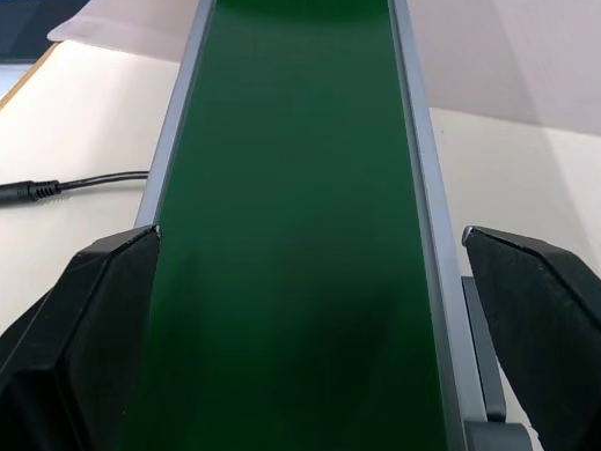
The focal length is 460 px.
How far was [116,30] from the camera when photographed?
0.309m

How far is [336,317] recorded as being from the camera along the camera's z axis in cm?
11.6

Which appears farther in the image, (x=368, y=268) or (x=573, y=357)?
(x=368, y=268)

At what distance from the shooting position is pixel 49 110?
0.261 meters

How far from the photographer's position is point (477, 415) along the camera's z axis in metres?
0.103

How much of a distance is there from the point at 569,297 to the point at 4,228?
22.8cm

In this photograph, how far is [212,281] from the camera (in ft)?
0.393

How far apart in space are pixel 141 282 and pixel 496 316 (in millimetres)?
70

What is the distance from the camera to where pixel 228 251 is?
0.413 feet

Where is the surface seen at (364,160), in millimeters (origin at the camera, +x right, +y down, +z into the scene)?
(20, -21, 146)

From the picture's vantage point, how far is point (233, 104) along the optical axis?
16.0 cm

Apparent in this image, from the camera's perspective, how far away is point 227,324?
112 mm

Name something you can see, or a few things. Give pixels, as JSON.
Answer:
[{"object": "black cable", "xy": [23, 190]}]

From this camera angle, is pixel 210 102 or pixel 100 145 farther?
pixel 100 145

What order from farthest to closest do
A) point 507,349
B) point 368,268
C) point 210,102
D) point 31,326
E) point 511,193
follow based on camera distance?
point 511,193 → point 210,102 → point 368,268 → point 507,349 → point 31,326

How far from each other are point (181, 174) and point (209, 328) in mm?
56

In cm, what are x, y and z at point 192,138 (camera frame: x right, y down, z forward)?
(-3.7, -3.0, 15.4)

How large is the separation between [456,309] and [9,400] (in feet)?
0.324
